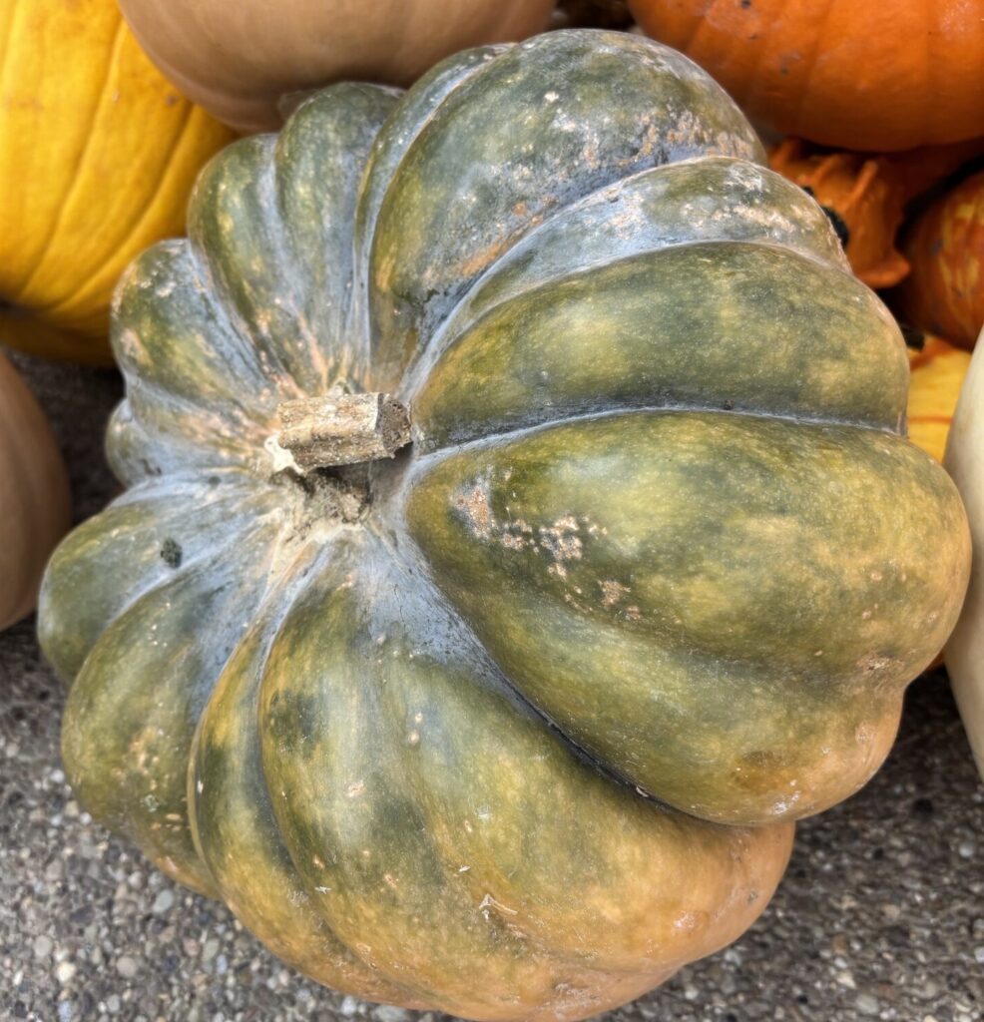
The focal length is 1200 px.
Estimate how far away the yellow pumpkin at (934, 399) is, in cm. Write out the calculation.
Endpoints: (944, 341), (916, 445)
True size ~ 5.0 cm
Size in the image = sqrt((944 - 916)**2 + (445 - 341)**2) = 108 px
Distance from the camera = focal length * true size / size in the image = 1200 * 5.0 / 108 = 55.6 cm
